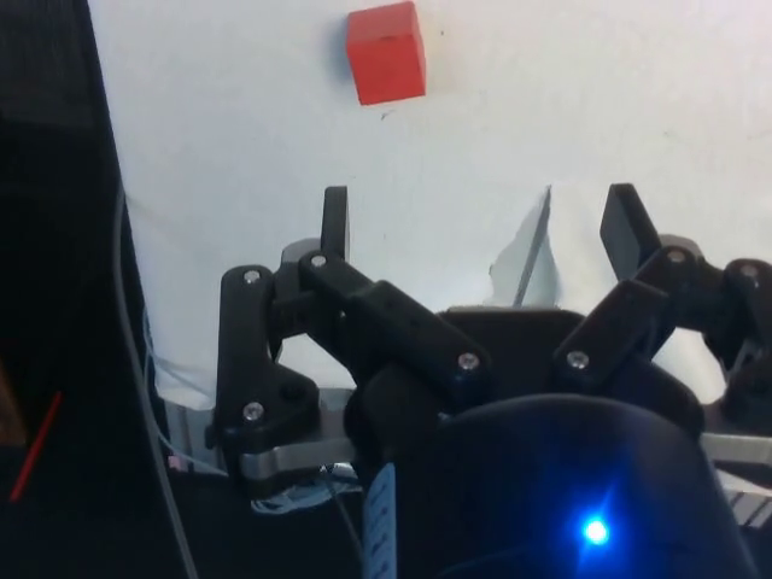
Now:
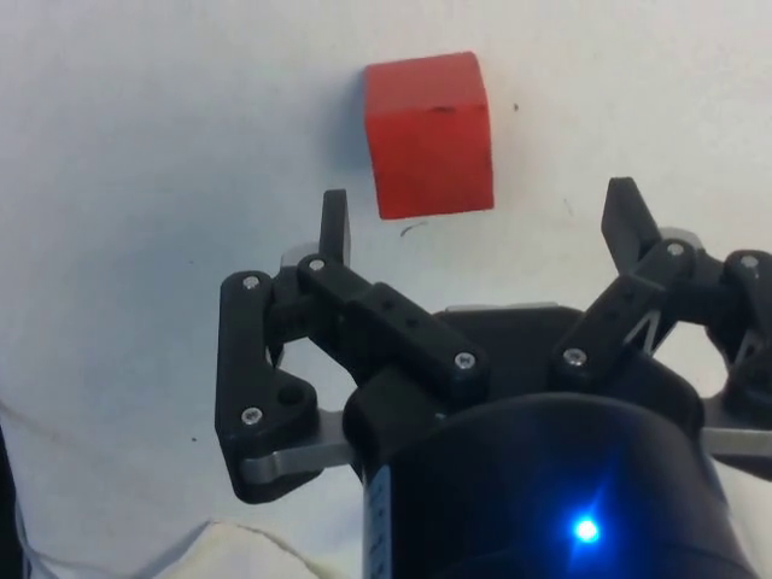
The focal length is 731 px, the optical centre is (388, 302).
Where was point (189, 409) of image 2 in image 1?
[256, 248]
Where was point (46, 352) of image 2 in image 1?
[164, 210]
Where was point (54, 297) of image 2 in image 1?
[169, 171]
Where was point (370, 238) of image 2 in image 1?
[360, 124]
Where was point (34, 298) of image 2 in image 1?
[157, 172]
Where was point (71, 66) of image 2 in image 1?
[178, 23]
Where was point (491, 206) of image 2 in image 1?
[424, 94]
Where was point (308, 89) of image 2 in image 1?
[316, 29]
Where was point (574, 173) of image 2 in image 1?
[484, 73]
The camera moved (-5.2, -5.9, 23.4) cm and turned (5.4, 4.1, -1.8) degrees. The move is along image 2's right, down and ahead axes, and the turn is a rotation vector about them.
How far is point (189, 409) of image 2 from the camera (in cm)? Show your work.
Same point in image 1: (256, 248)
Lens distortion: small
Without the rotation = (256, 248) rotated by (-5.4, -4.1, 1.8) degrees = (202, 312)
Shift in y = 312 − 409 = -97 px
Pixels from centre = 312 − 302 = 10 px
Depth = (focal length × move down − pixels from centre × move ahead) ÷ shift = (731 × (-5.9) − 10 × 23.4) ÷ (-97) = (-4312.9 − 234) ÷ (-97) = -4546.9 ÷ (-97) = 46.9 cm
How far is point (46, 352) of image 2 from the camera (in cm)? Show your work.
Same point in image 1: (164, 210)
Lens distortion: small
Without the rotation = (164, 210) rotated by (-5.4, -4.1, 1.8) degrees = (109, 270)
Shift in y = 270 − 352 = -82 px
Pixels from centre = 270 − 302 = -32 px
Depth = (focal length × move down − pixels from centre × move ahead) ÷ shift = (731 × (-5.9) − (-32) × 23.4) ÷ (-82) = (-4312.9 − (-748.8)) ÷ (-82) = -3564.1 ÷ (-82) = 43.5 cm
